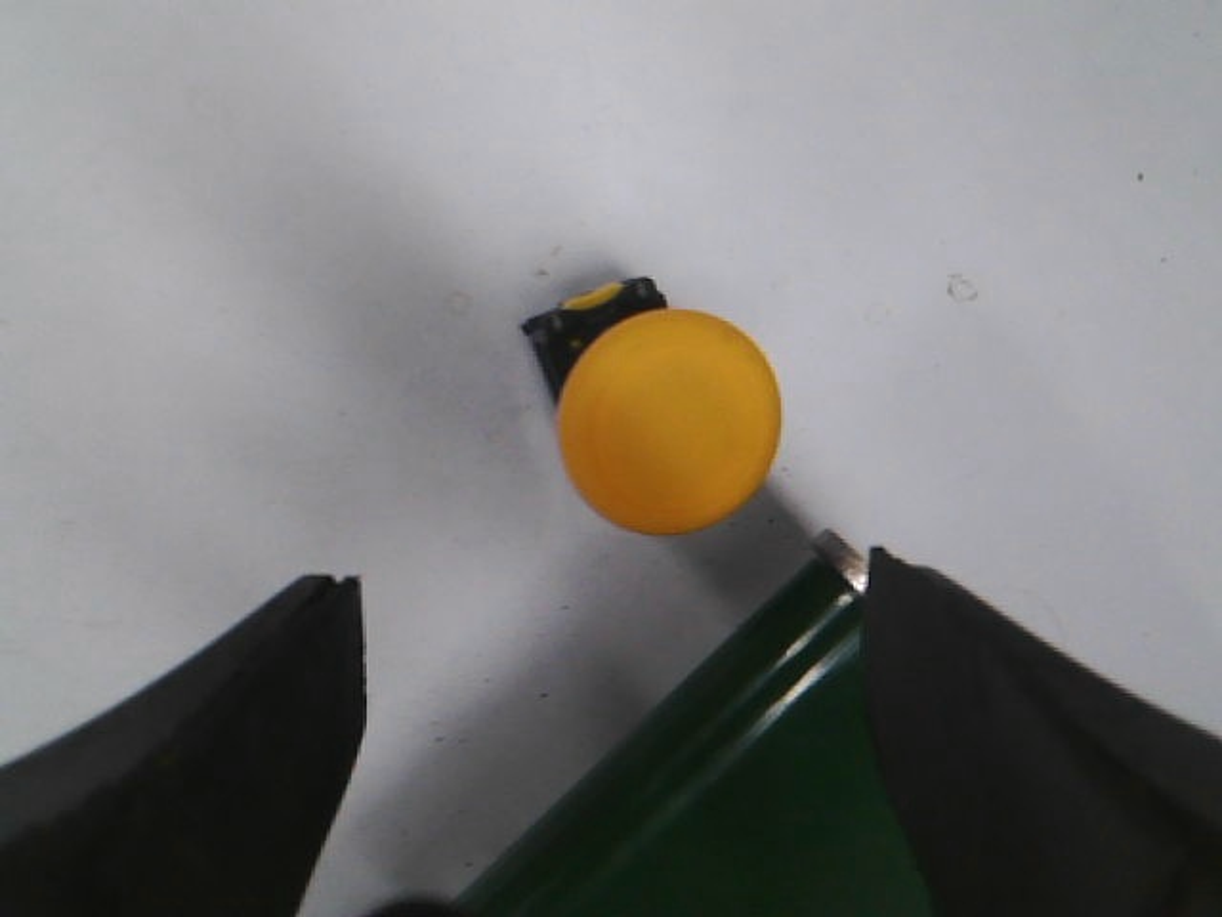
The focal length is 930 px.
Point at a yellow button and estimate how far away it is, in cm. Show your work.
Position in the image: (669, 421)
Edge pixels: (669, 310), (669, 533)
Size in the image = 533 − 310 = 223 px
Physical size ≈ 3.8 cm
Distance = focal length × physical size ÷ size in the image = 930 × 3.8 ÷ 223 = 15.8 cm
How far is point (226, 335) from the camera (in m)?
0.21
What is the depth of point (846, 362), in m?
0.24
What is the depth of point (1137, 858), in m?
0.07
